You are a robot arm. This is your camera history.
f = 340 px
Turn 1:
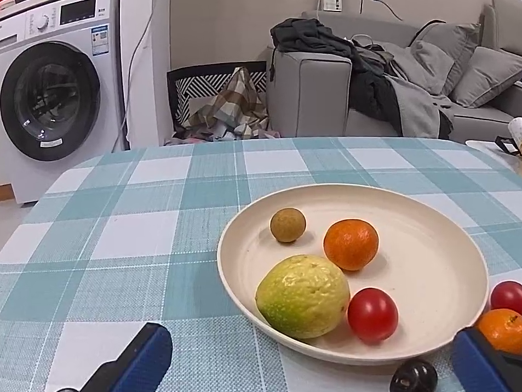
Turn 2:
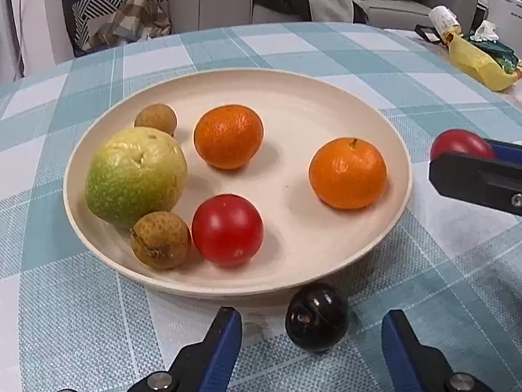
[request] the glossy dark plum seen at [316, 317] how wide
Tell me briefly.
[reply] 2.6 cm or so.
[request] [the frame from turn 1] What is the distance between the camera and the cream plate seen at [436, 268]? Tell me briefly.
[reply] Close to 25.7 cm.
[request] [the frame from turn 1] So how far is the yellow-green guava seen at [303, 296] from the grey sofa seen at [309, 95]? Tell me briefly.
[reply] Estimated: 100.5 cm.
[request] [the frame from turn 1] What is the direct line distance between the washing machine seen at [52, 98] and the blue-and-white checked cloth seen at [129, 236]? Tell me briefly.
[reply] They're about 131.8 cm apart.
